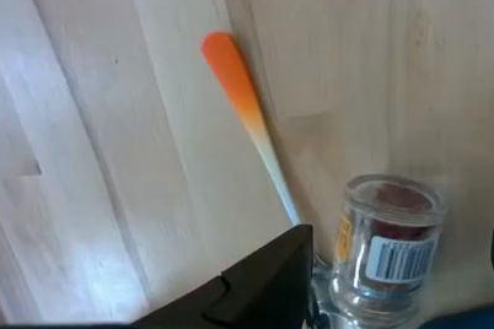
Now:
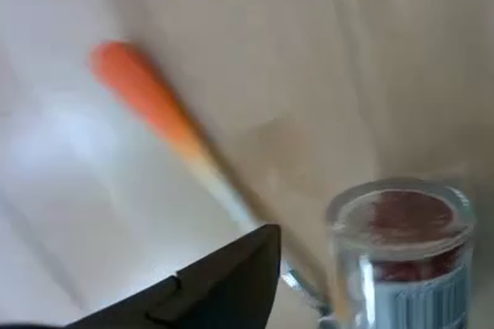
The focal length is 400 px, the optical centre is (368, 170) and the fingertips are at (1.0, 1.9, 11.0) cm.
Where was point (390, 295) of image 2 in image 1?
[381, 245]
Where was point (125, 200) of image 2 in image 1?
[190, 151]
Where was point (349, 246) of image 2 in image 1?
[358, 208]
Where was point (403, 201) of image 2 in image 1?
[399, 191]
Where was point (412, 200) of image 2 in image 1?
[405, 192]
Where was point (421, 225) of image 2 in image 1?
[409, 206]
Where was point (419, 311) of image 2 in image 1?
[397, 261]
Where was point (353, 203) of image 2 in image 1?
[364, 184]
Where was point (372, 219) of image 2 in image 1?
[376, 196]
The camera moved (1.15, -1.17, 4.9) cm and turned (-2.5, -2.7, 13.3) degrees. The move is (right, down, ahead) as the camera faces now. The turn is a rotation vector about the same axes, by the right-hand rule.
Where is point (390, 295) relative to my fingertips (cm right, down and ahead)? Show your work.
Match in image 1: (381, 245)
Lens distortion: small
With the camera's turn undone = (381, 245) rotated by (2.5, 2.7, -13.3) degrees = (414, 220)
Shift in y = 220 − 295 = -75 px
Pixels from centre = 220 − 170 = 50 px
Depth = (focal length × move down − pixels from centre × move ahead) / shift = (400 × (-1.17) − 50 × 4.9) / (-75) = (-468 − 245) / (-75) = -713 / (-75) = 9.5 cm
Right of the camera = (x − centre x) × depth / focal length = (390 − 368) × 9.5 / 400 = 0.5 cm
Down from the camera = (y − centre y) × depth / focal length = (295 − 170) × 9.5 / 400 = 3.0 cm
From the fingertips = (right, down, depth) − fingertips = (0.5, 3.0, 9.5) − (1.0, 1.9, 11.0) = (-0.5, 1.1, -1.5) cm
Between the fingers? yes
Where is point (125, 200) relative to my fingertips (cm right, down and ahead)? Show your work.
Match in image 1: (190, 151)
Lens distortion: small
With the camera's turn undone = (190, 151) rotated by (2.5, 2.7, -13.3) degrees = (210, 173)
Shift in x = 210 − 125 = 85 px
Pixels from centre = 210 − 368 = -158 px
Depth = (focal length × move right − pixels from centre × move ahead) / shift = (400 × 1.15 − (-158) × 4.9) / 85 = (460 − (-774.2)) / 85 = 1234.2 / 85 = 14.5 cm
Right of the camera = (x − centre x) × depth / focal length = (125 − 368) × 14.5 / 400 = -8.8 cm
Down from the camera = (y − centre y) × depth / focal length = (200 − 170) × 14.5 / 400 = 1.1 cm
From the fingertips = (right, down, depth) − fingertips = (-8.8, 1.1, 14.5) − (1.0, 1.9, 11.0) = (-9.8, -0.8, 3.5) cm
Between the fingers? no
